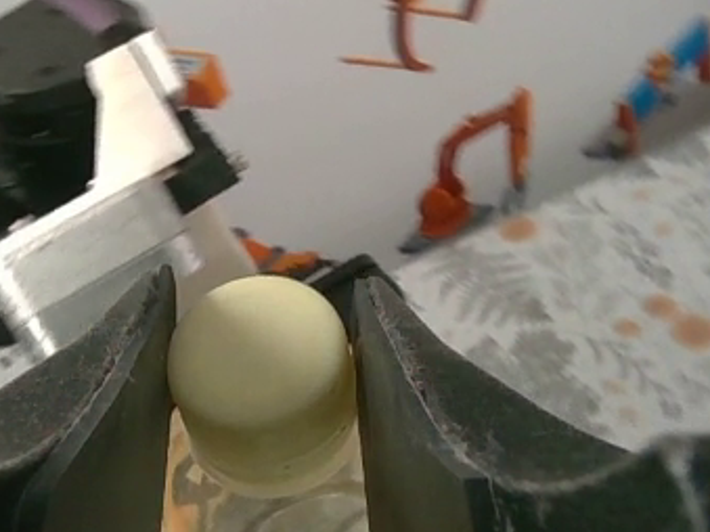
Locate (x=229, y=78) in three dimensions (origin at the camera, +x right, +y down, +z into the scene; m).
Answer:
(-0.123, -0.183, 0.784)

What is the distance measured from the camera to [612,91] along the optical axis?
0.959m

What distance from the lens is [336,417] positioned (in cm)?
13.4

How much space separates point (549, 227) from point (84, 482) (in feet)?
2.815

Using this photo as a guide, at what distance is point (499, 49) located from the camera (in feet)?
2.856

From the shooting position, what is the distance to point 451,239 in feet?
3.284

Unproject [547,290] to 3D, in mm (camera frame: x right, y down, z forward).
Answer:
(187, 22, 833)

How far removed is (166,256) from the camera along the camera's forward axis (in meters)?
0.169

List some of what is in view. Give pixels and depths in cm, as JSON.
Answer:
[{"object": "cap", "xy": [262, 352], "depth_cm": 13.2}]

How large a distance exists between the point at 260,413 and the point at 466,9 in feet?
2.519

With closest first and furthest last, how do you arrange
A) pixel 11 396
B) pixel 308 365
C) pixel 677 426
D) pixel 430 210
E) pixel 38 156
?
pixel 11 396 → pixel 308 365 → pixel 38 156 → pixel 677 426 → pixel 430 210

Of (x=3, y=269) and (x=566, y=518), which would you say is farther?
(x=3, y=269)

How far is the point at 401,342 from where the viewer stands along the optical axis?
10.9cm

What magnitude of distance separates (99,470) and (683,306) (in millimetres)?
768

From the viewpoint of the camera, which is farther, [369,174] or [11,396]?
[369,174]

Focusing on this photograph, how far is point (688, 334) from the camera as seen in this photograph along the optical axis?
756mm

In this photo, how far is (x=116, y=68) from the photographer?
17.2 cm

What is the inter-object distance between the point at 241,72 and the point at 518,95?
0.317 meters
